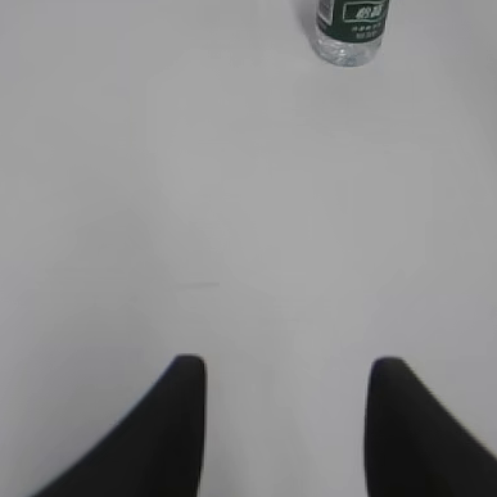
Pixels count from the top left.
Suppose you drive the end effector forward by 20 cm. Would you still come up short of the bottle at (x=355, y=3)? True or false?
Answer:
true
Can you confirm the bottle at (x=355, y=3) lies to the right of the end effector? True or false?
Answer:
true
